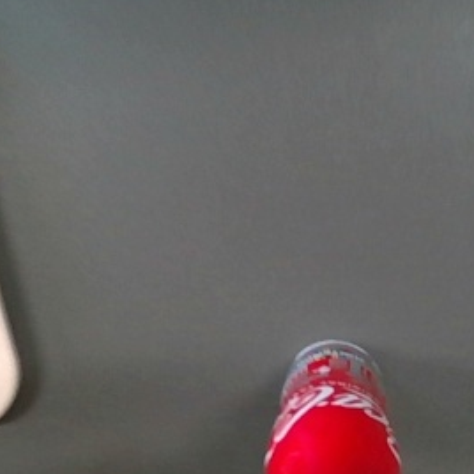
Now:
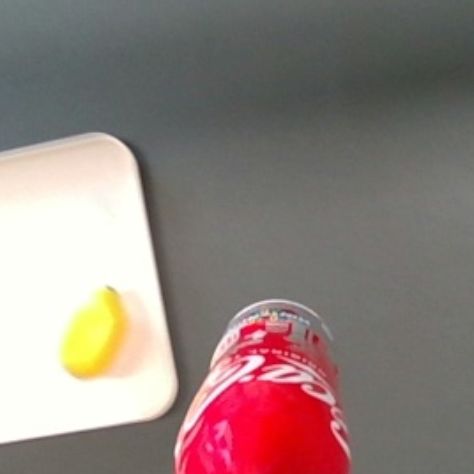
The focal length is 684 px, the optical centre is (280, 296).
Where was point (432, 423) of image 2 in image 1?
[460, 419]
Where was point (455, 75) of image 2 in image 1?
out of view
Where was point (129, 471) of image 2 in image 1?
out of view
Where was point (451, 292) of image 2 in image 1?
out of view
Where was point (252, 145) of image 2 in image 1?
out of view
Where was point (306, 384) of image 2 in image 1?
moved
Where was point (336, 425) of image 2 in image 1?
moved
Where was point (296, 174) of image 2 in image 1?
out of view
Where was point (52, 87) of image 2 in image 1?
out of view
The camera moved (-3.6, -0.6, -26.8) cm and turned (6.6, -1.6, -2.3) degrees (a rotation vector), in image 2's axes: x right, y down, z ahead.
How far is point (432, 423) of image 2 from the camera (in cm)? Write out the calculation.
Match in image 1: (460, 419)
Lens distortion: small
Without the rotation = (460, 419) rotated by (-6.6, 1.6, 2.3) degrees = (479, 512)
Disparity in y = 512 − 423 = 89 px
Pixels from centre = 512 − 296 = 216 px
Depth = (focal length × move down − pixels from centre × move ahead) ÷ disparity = (684 × (-0.6) − 216 × (-26.8)) ÷ 89 = (-410.4 − (-5788.8)) ÷ 89 = 5378.4 ÷ 89 = 60.4 cm
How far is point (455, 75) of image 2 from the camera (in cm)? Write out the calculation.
Match in image 1: out of view, so can't triangulate
Depth ≈ 60.2 cm
